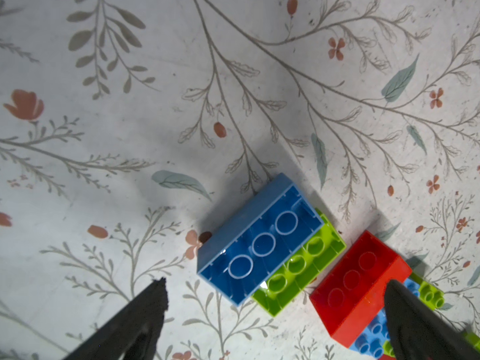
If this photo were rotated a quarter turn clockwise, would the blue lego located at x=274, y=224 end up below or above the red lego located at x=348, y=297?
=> Above
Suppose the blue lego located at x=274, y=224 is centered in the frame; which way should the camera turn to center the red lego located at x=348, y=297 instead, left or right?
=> Right
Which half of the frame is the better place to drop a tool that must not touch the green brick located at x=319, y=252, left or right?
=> Left
